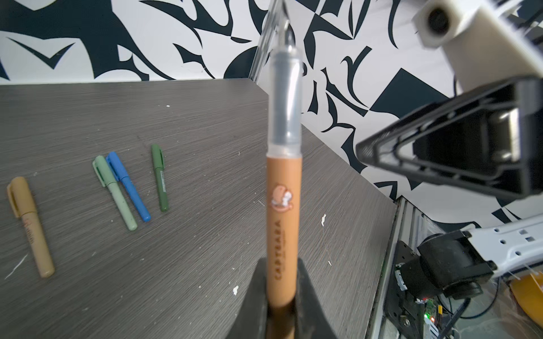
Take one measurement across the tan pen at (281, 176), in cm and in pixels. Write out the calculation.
True span ≈ 1.1 cm
Edges: (267, 176), (301, 177)
Span in pixels = √((301 − 267)² + (177 − 176)²) = 34 px
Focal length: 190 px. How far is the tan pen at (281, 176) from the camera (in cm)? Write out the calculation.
Distance = focal length × true span / span in pixels = 190 × 1.1 / 34 = 6.1 cm
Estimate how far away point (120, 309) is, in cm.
21.5
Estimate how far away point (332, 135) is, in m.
0.728
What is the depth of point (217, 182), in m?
0.385
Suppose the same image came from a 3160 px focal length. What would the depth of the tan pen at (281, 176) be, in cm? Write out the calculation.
Distance = focal length × true span / span in pixels = 3160 × 1.1 / 34 = 102.2 cm
